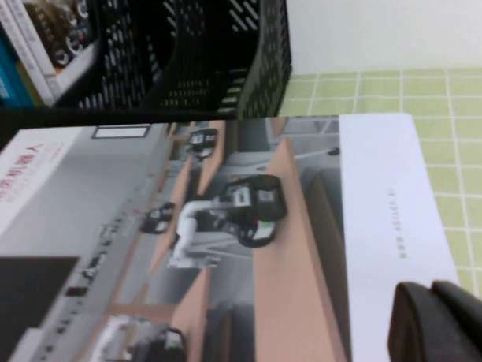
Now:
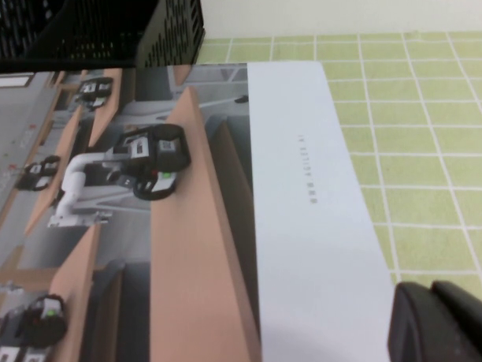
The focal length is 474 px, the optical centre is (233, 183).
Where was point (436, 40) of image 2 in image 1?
out of view
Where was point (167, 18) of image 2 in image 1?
[262, 66]
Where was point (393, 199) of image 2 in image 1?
[478, 243]
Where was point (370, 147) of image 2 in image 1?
[456, 188]
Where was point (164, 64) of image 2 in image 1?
[258, 109]
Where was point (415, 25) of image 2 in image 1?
out of view
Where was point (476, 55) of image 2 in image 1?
out of view
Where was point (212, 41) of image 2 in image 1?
[298, 77]
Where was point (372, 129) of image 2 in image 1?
[459, 170]
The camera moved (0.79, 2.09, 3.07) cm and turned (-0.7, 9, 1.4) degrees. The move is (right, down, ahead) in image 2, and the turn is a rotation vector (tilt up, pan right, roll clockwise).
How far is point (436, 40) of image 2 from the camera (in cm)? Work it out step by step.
Same point in image 1: out of view, so can't triangulate
Depth ≈ 43.1 cm
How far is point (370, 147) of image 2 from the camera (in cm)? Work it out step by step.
Same point in image 1: (456, 188)
Lens distortion: small
With the camera's turn undone = (456, 188) rotated by (0.7, -9, -1.4) degrees = (371, 178)
Shift in y = 178 − 147 = 31 px
Pixels from centre = 178 − 183 = -5 px
Depth = (focal length × move down − pixels from centre × move ahead) ÷ shift = (474 × 2.09 − (-5) × 3.07) ÷ 31 = (990.66 − (-15.35)) ÷ 31 = 1006.01 ÷ 31 = 32.5 cm
